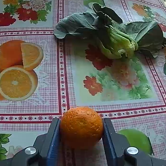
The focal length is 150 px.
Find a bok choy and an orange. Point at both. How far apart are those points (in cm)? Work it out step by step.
Bok choy: pixel (114, 38), depth ≈ 17.0 cm
Orange: pixel (81, 127), depth ≈ 10.2 cm
Difference in the image plane ≈ 9.3 cm
Depth difference = 17.0 - 10.2 = 6.8 cm
Total distance = √(difference in the image plane² + depth difference²) = √(9.3² + 6.8²) = 11.5 cm
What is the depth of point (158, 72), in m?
0.19
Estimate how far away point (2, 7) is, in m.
0.20
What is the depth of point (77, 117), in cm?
10.5
